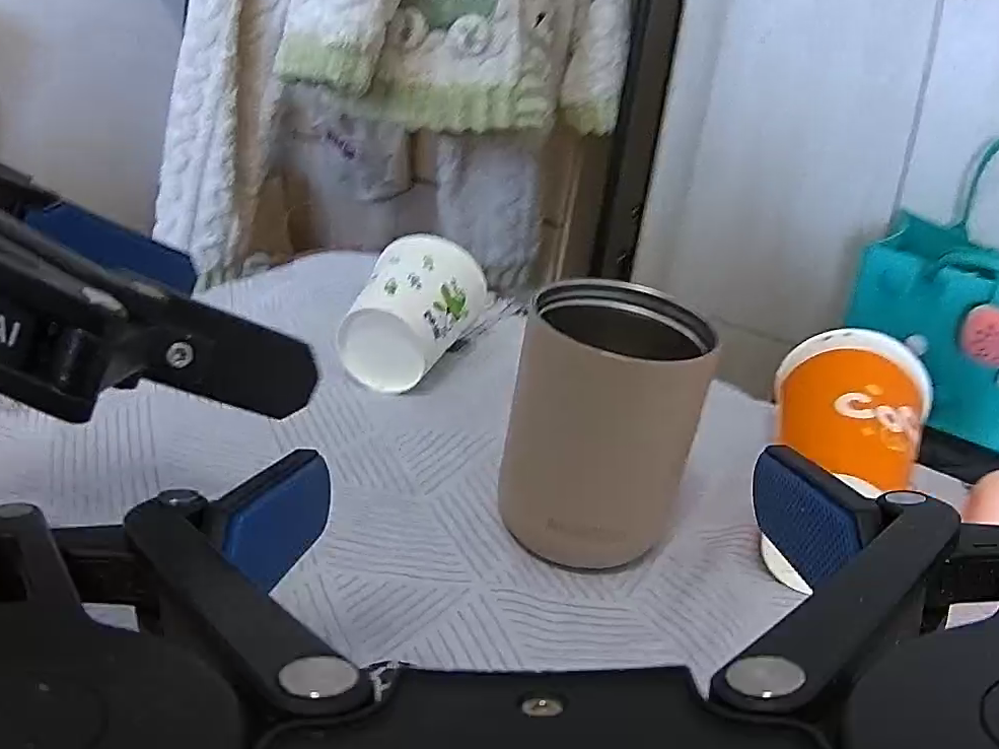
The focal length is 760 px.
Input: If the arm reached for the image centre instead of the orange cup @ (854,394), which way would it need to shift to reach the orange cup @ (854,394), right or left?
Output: right
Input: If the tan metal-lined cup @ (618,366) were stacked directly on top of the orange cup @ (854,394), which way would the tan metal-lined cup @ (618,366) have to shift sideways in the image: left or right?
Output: right
